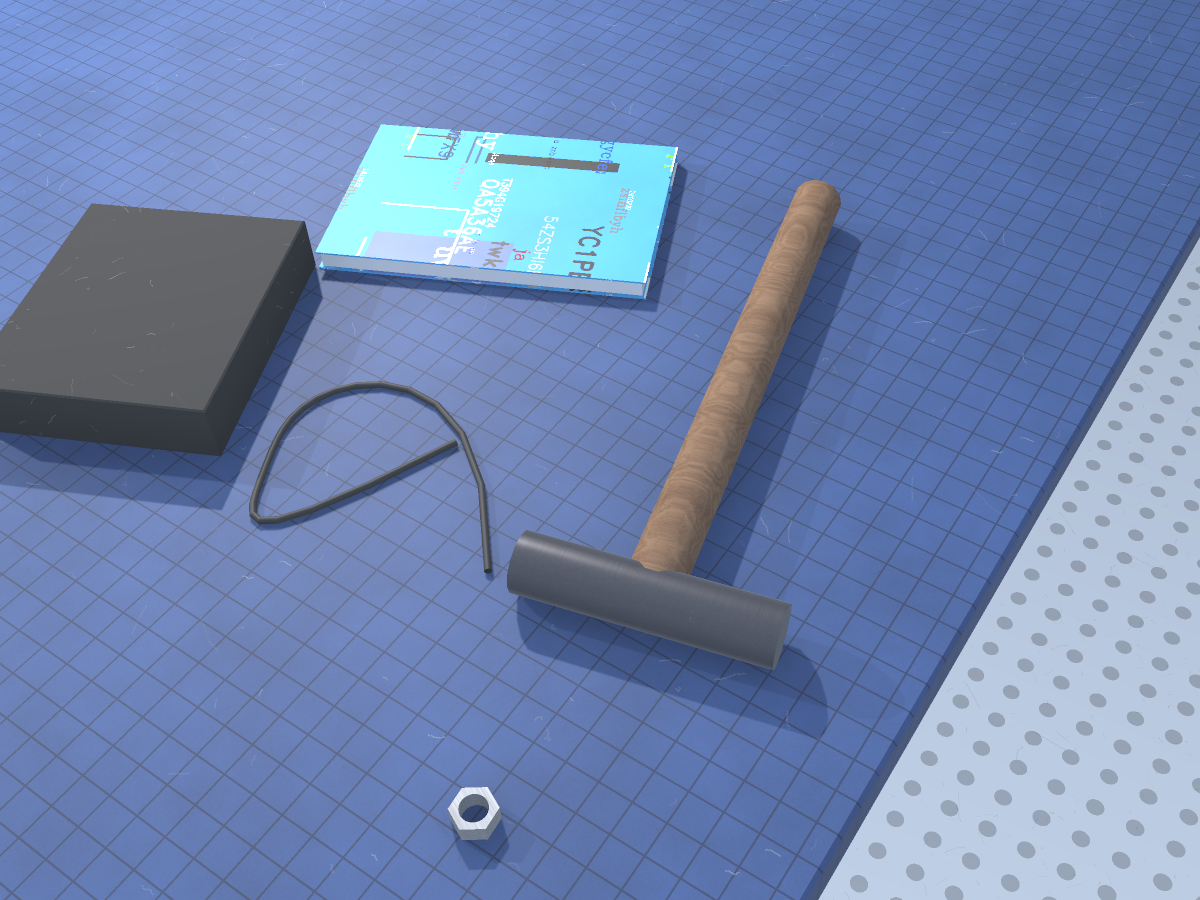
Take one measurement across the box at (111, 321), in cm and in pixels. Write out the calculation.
Real span ≈ 12.3 cm
Edges: (14, 311), (277, 340)
Span in the image = √((277 − 14)² + (340 − 311)²) = 265 px
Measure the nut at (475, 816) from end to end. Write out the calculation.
Real span ≈ 1.8 cm
Edges: (475, 787), (475, 839)
Span in the image = 839 − 787 = 52 px
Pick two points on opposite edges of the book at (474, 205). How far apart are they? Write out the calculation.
Real span ≈ 17.6 cm
Edges: (345, 193), (663, 223)
Span in the image = √((663 − 345)² + (223 − 193)²) = 319 px
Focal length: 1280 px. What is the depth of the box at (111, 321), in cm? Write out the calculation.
Distance = focal length × real span ÷ span in the image = 1280 × 12.3 ÷ 265 = 59.4 cm
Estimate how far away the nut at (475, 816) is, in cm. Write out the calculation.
Distance = focal length × real span ÷ span in the image = 1280 × 1.8 ÷ 52 = 44.3 cm
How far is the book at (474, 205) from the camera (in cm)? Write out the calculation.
Distance = focal length × real span ÷ span in the image = 1280 × 17.6 ÷ 319 = 70.6 cm
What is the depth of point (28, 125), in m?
0.774
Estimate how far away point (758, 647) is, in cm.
48.3
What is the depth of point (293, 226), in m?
0.649
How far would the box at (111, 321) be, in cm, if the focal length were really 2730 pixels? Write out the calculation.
Distance = focal length × real span ÷ span in the image = 2730 × 12.3 ÷ 265 = 126.7 cm
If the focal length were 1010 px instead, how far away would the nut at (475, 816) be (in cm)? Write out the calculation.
Distance = focal length × real span ÷ span in the image = 1010 × 1.8 ÷ 52 = 35.0 cm
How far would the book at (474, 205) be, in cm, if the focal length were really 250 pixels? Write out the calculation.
Distance = focal length × real span ÷ span in the image = 250 × 17.6 ÷ 319 = 13.8 cm
